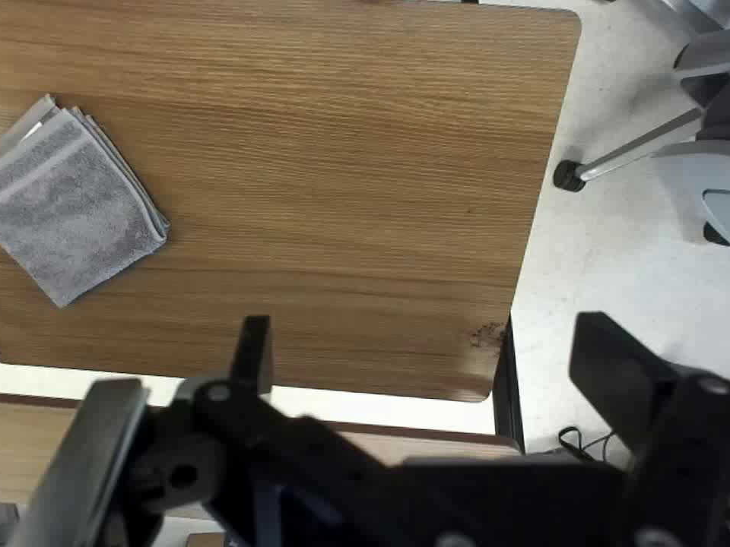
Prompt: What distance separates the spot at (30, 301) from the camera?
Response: ~628 millimeters

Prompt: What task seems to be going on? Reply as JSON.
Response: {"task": "folding or handling a grey towel on a table"}

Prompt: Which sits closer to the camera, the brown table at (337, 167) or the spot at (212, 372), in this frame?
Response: The brown table at (337, 167)

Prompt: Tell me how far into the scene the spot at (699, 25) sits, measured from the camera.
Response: ~1100 millimeters

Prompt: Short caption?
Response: Folded grey towel on a wooden table

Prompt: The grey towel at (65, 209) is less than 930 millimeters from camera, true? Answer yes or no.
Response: Yes

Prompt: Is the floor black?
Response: No, it's whitish.

